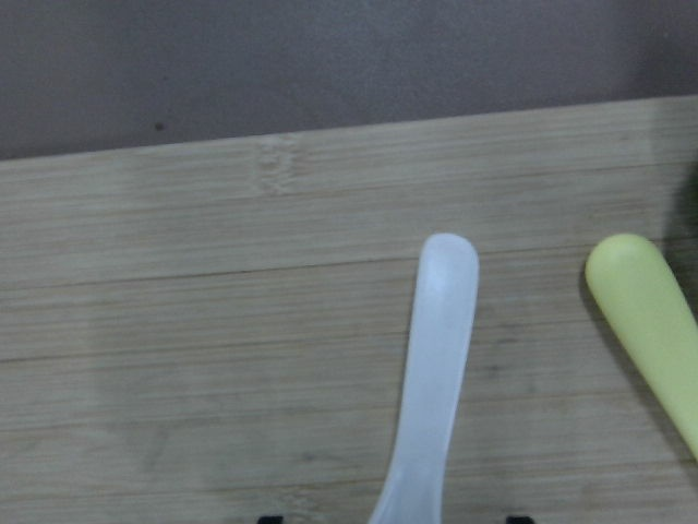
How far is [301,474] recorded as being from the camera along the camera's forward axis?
157 mm

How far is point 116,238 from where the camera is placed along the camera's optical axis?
0.16 m

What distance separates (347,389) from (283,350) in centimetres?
2.3

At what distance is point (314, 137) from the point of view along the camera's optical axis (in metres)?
0.15

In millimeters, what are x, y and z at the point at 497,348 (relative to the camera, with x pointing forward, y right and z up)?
(153, 45, -27)

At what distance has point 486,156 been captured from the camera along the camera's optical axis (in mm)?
153

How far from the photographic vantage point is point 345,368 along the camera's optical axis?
0.16 metres

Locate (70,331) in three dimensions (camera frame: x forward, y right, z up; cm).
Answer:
(16.0, -8.9, -2.3)

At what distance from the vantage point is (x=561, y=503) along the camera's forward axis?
15.4cm

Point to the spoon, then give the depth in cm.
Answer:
[437, 361], 14.1 cm

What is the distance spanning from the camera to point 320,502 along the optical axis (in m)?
0.16

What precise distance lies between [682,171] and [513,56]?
0.207ft

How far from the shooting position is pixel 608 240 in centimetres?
14.6

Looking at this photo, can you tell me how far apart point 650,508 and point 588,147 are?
111mm

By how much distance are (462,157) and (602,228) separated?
47mm
